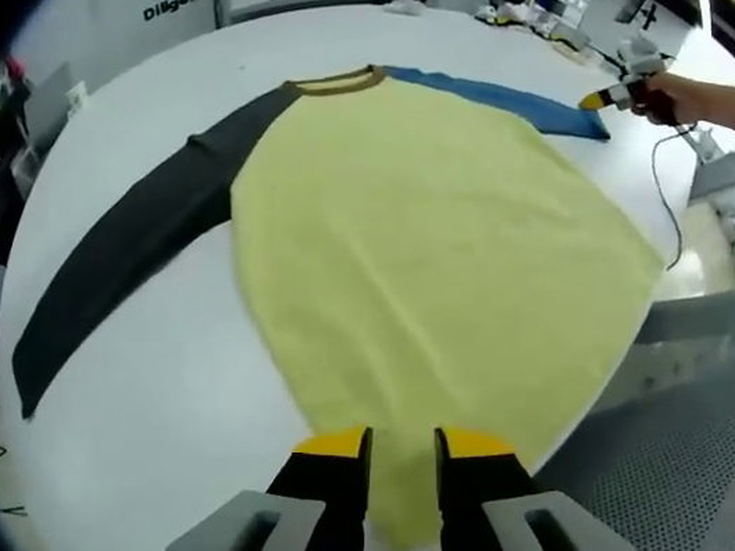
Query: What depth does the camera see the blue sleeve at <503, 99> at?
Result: The distance from the camera to the blue sleeve at <503, 99> is 33.4 centimetres.
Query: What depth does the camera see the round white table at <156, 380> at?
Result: The distance from the camera to the round white table at <156, 380> is 14.0 centimetres.
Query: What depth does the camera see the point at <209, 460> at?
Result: The distance from the camera to the point at <209, 460> is 12.2 centimetres.
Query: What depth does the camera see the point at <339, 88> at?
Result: The distance from the camera to the point at <339, 88> is 30.3 centimetres.
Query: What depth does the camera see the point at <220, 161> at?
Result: The distance from the camera to the point at <220, 161> is 22.9 centimetres.
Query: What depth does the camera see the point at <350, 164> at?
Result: The distance from the camera to the point at <350, 164> is 23.2 centimetres.
